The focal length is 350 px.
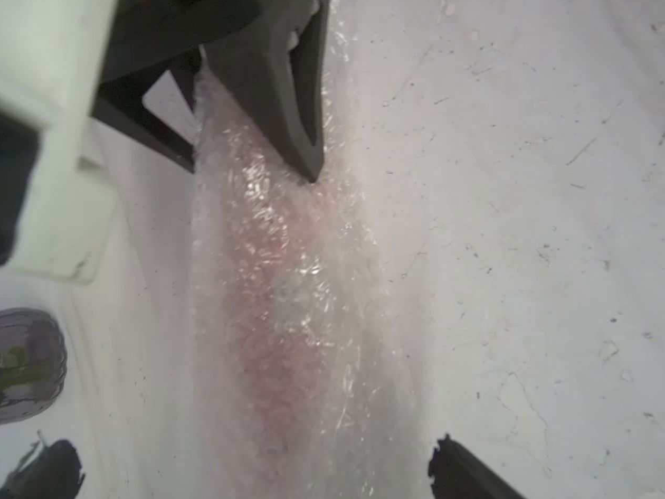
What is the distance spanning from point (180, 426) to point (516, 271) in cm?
24.4

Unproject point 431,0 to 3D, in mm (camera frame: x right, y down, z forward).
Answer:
(49, -121, 202)

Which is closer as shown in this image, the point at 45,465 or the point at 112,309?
the point at 45,465

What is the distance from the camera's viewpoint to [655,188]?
16.7 centimetres

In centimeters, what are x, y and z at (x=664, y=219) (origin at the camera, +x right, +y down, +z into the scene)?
(12.4, -1.0, 16.5)

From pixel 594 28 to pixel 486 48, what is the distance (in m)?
0.039

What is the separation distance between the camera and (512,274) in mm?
182

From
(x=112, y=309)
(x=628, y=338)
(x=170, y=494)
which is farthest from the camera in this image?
(x=112, y=309)

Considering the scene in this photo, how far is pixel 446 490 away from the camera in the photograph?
0.309 feet

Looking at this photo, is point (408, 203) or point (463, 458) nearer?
point (463, 458)

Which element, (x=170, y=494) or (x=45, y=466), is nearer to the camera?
(x=45, y=466)

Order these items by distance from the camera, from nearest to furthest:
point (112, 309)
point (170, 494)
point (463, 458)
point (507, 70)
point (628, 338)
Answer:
1. point (463, 458)
2. point (628, 338)
3. point (507, 70)
4. point (170, 494)
5. point (112, 309)

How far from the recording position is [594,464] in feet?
0.552

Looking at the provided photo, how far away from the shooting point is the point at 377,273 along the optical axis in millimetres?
204

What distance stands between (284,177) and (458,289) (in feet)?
0.331

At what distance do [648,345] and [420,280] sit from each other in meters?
0.086

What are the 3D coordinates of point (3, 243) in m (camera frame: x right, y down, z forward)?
(-0.062, -0.001, 0.056)

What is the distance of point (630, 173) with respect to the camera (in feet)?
0.557

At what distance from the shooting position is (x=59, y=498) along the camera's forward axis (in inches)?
2.88

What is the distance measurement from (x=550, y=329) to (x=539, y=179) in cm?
6.2

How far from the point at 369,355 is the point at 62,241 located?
0.166 m

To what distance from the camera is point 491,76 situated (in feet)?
0.622

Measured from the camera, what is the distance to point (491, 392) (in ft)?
0.599
